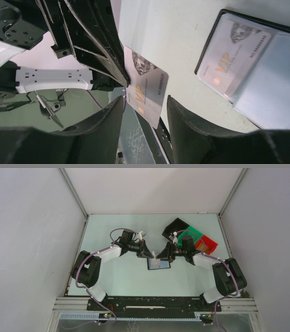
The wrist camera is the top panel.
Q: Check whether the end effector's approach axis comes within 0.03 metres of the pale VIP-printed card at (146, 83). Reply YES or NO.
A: YES
